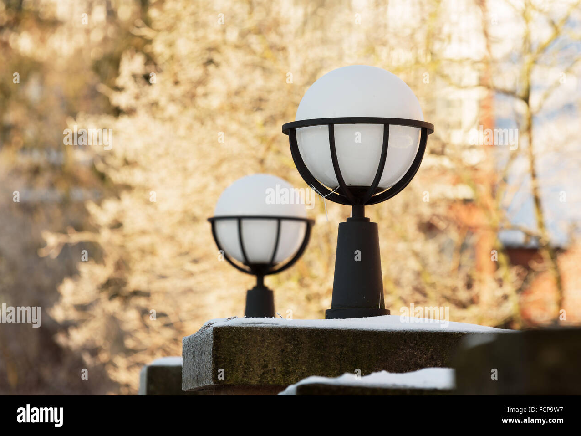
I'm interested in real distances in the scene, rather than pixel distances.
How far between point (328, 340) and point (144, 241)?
400 inches

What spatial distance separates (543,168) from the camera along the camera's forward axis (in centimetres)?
1280

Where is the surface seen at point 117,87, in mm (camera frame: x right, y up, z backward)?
(-4523, 3409, -19654)

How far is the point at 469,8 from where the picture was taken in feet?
42.2

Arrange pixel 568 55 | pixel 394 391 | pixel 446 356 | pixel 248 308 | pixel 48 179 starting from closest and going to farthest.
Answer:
pixel 394 391, pixel 446 356, pixel 248 308, pixel 568 55, pixel 48 179

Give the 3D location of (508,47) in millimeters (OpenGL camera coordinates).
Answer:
(3679, 2883, -12682)

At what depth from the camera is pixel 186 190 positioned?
12.4 m

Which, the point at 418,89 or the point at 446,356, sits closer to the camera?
the point at 446,356

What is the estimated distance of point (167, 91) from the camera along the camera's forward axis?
13155 mm

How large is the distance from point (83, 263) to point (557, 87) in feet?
33.6

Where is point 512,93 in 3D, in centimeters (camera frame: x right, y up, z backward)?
(362, 203, -1222)

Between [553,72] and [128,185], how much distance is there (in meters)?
10.0

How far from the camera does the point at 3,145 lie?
65.2 feet

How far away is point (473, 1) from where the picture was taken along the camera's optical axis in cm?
1267

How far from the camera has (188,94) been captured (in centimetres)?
1360

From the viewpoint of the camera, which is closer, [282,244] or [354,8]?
[282,244]

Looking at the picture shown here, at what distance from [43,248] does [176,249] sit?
248 inches

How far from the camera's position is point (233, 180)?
12476mm

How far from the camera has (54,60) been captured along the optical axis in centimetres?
1959

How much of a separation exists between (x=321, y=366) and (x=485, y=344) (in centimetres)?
166

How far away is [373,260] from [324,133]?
678mm

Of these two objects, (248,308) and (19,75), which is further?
(19,75)

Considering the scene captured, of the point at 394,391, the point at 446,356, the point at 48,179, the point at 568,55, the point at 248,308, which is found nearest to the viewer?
the point at 394,391
